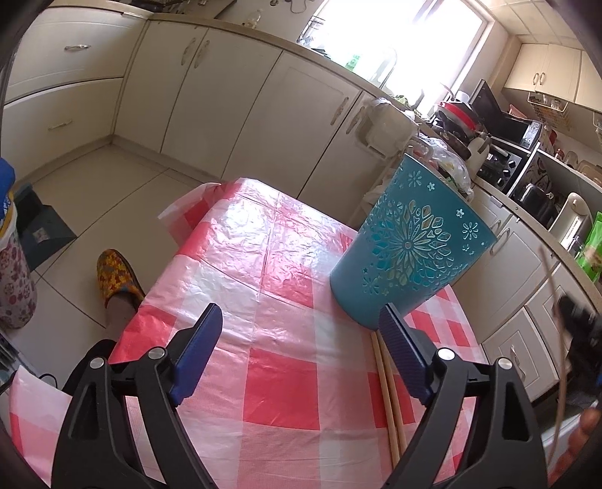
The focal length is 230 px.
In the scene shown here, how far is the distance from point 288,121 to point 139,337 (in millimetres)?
958

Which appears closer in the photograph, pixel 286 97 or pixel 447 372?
pixel 447 372

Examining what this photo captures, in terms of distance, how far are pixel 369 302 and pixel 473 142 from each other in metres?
1.368

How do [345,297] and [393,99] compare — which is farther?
[393,99]

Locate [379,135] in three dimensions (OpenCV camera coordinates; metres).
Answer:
(0.303, -0.411, 0.772)

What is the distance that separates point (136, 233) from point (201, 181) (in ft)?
1.603

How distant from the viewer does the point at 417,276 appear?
17.9cm

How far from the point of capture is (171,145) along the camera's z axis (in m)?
0.931

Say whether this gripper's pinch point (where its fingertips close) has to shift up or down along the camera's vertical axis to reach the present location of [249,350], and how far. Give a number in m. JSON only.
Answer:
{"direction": "down", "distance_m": 0.039}

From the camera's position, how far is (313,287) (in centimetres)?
23.6

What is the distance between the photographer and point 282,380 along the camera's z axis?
0.462ft

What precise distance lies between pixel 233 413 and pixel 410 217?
18.9 cm

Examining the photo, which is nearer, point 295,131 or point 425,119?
point 295,131

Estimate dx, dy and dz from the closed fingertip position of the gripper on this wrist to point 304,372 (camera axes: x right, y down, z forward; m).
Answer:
(0.004, 0.061, 0.024)

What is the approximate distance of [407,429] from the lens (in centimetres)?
14.1

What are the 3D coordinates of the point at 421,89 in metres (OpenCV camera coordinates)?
(0.736, -0.934, 1.017)

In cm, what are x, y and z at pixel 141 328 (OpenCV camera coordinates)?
(-9.9, 5.3, 11.3)

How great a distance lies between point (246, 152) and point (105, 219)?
2.157ft

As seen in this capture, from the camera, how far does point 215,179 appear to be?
3.417 feet

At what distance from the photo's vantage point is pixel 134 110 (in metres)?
0.801

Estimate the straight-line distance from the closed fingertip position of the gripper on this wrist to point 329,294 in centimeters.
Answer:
11.6

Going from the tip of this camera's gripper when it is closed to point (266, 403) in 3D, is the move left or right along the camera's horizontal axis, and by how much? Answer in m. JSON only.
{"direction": "left", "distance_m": 0.021}

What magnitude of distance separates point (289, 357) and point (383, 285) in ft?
0.343

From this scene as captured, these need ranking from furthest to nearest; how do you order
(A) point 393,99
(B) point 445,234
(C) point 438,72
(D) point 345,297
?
(C) point 438,72 → (A) point 393,99 → (D) point 345,297 → (B) point 445,234

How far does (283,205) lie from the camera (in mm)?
332

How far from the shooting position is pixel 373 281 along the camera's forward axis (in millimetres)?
205

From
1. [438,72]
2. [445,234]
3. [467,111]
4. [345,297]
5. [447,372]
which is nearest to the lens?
[447,372]
